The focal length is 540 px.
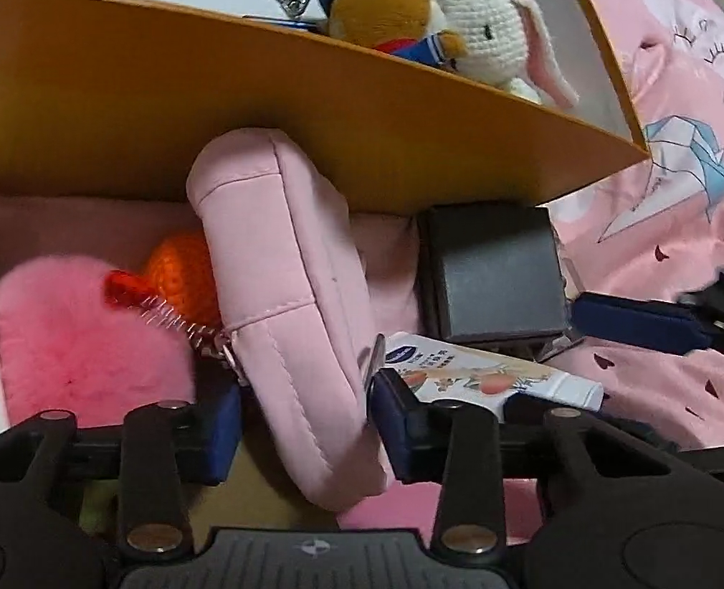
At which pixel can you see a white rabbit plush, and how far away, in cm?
[498, 34], 25.0 cm

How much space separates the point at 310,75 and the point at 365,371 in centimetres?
8.5

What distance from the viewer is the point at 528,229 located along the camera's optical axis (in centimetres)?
28.4

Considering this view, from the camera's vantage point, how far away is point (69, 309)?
0.134 meters

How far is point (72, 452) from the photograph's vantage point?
0.275 ft

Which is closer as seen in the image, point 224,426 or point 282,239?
point 224,426

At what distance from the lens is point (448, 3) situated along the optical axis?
0.255 meters

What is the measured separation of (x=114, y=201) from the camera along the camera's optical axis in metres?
0.195

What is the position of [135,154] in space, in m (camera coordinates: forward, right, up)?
(0.165, -0.076, 0.047)

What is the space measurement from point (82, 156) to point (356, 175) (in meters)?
0.110

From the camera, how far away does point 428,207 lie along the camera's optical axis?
0.275 meters

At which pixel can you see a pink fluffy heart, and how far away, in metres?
(82, 343), 0.132 metres

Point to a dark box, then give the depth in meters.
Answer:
[498, 275], 0.276 meters

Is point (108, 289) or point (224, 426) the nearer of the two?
point (224, 426)

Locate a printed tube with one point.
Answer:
(491, 375)

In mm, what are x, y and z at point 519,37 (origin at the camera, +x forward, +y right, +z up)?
(252, 86, 133)

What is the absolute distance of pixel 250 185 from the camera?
153 millimetres

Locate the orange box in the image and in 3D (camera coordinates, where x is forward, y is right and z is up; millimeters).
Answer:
[183,113], at (147, -53, 54)

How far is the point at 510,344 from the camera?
0.931 ft

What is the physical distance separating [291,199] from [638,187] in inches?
11.75

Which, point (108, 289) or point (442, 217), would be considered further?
point (442, 217)

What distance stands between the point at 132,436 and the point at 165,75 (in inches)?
3.70

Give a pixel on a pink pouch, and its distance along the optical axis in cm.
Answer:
(290, 307), 14.4 cm
